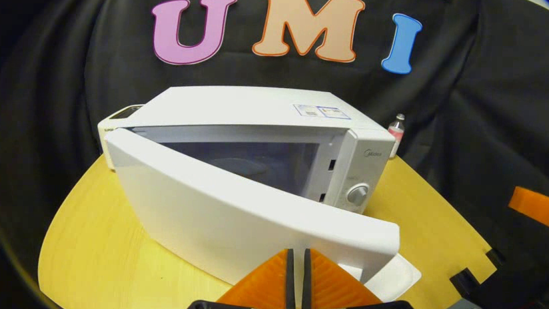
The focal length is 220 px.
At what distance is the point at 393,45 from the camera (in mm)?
595

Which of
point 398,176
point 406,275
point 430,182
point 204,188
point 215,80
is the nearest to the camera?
point 204,188

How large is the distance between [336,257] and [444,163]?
963mm

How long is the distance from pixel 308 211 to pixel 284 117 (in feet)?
0.599

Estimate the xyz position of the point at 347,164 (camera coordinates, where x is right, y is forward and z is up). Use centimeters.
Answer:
(10.3, 28.7, -1.6)

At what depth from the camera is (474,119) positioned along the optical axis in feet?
1.850

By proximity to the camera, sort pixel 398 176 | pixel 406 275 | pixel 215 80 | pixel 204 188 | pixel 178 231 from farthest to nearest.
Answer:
pixel 215 80 > pixel 398 176 > pixel 406 275 > pixel 178 231 > pixel 204 188

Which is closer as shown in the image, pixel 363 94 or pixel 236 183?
pixel 236 183

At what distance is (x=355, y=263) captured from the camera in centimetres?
12.6

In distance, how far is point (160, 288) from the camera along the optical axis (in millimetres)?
242

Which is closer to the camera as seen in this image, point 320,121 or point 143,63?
point 320,121

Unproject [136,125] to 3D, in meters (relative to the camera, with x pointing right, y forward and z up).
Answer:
(-0.177, 0.230, 0.044)

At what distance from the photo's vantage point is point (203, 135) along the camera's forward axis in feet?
0.823

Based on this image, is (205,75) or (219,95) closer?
(219,95)

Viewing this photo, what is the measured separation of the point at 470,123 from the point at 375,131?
2.393 feet

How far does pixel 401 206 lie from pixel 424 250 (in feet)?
0.488

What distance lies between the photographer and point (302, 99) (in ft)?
1.238

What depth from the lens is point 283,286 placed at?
9.0cm

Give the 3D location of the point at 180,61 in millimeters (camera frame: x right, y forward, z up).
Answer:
(-329, 617, 358)

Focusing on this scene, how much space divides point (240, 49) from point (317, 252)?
26.92 inches

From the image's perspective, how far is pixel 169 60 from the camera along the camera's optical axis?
610 millimetres

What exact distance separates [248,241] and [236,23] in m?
0.694

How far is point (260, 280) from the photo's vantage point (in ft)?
0.315
